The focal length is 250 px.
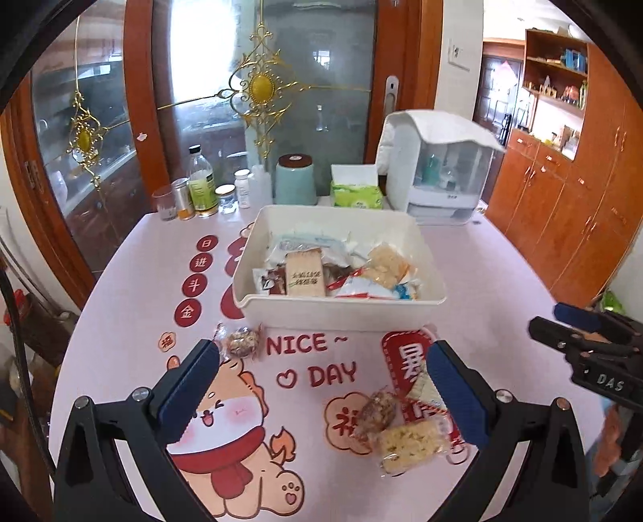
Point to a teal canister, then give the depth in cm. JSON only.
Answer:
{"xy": [295, 181], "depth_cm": 57.4}

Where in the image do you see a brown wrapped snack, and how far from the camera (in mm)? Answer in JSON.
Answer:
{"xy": [378, 410], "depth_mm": 268}

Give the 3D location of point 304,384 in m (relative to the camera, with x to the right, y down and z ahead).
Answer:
(-0.022, 0.155, 0.316)

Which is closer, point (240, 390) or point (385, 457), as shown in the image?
point (385, 457)

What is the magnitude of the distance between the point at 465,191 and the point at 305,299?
51.9 centimetres

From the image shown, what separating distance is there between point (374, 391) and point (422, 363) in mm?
90

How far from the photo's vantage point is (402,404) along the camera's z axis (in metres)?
0.292

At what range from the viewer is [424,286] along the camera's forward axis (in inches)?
15.62

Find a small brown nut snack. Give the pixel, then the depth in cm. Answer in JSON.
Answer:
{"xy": [241, 340], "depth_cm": 32.8}

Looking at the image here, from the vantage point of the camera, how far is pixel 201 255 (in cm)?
50.3

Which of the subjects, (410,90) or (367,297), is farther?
(410,90)

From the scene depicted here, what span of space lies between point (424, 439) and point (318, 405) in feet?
0.481

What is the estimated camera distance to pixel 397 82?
19.68 inches

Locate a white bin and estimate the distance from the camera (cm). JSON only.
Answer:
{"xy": [342, 311], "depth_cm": 33.5}

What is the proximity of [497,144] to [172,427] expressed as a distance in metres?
0.753

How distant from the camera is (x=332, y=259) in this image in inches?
16.75

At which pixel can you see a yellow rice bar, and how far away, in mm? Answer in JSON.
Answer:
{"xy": [414, 446], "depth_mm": 226}

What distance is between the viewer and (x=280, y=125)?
22.76 inches

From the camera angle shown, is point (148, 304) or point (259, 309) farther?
point (148, 304)

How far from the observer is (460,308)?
417 millimetres

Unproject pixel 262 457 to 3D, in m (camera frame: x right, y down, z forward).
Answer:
(-0.071, 0.229, 0.237)

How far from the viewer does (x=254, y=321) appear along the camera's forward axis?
1.196 ft

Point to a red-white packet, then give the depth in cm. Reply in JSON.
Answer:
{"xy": [422, 392], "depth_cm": 29.0}
